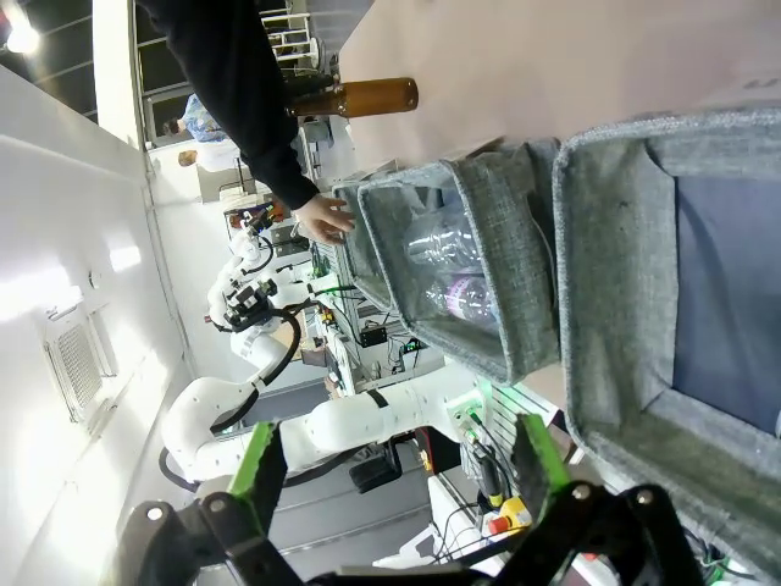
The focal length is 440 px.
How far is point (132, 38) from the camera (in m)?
4.333
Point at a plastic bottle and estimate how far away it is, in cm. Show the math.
Location: (441, 241)
Edge pixels: (442, 208), (442, 270)
Size in pixels = 270 − 208 = 62 px
Actual size ≈ 8.0 cm
Depth = focal length × actual size ÷ size in pixels = 440 × 8.0 ÷ 62 = 56.8 cm
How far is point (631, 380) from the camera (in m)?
0.314
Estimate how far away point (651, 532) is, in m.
0.076
